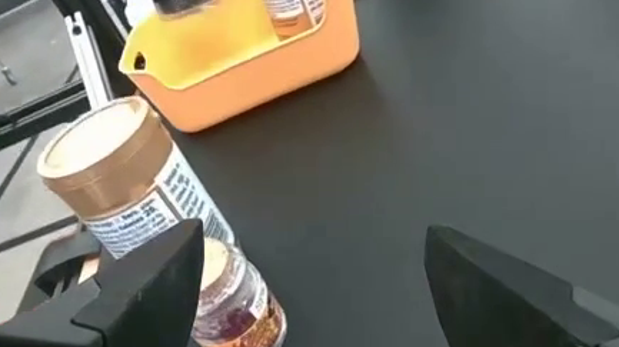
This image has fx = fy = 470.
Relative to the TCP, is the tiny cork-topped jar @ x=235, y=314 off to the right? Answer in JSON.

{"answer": false}

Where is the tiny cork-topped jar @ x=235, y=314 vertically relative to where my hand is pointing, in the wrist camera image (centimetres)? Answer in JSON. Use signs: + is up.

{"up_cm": -7.6}

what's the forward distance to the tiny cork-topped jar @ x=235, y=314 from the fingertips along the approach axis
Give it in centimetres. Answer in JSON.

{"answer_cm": 6.6}

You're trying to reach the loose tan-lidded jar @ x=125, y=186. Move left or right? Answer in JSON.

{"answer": "left"}

